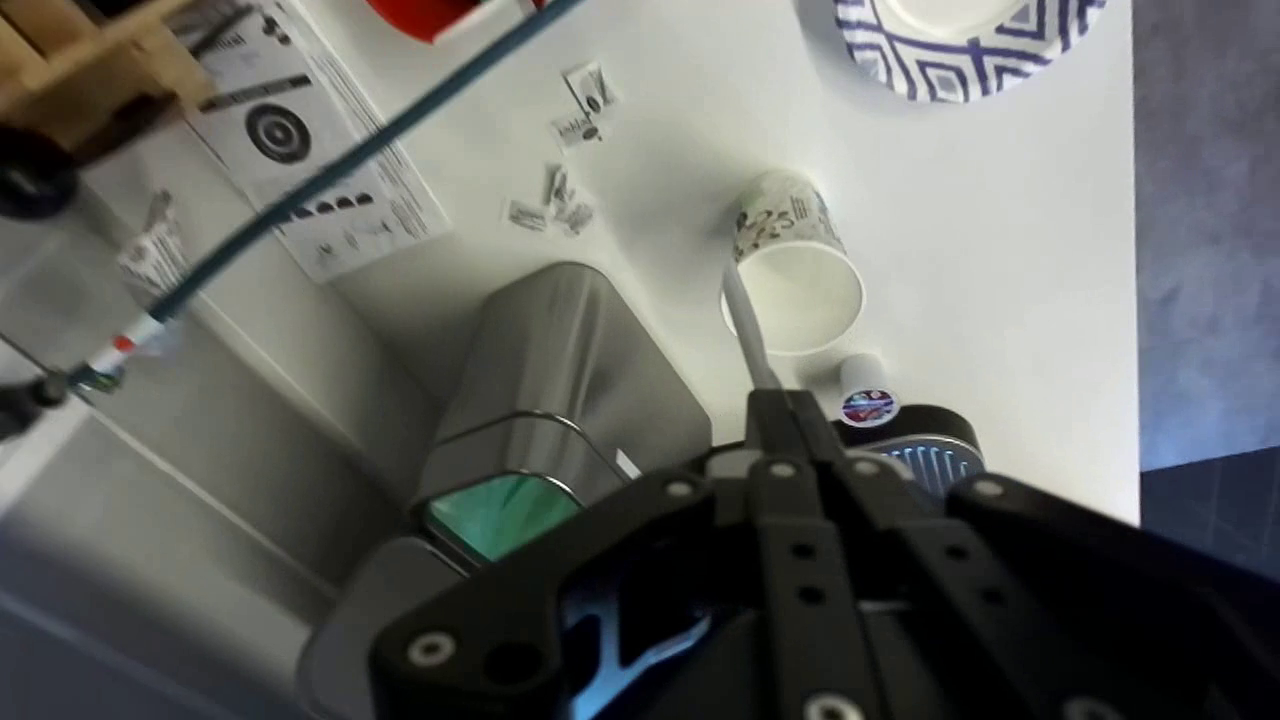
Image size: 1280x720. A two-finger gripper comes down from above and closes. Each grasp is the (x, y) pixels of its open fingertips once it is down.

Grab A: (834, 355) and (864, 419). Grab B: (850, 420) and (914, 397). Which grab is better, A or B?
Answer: A

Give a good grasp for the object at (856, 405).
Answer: [[828, 391], [905, 376]]

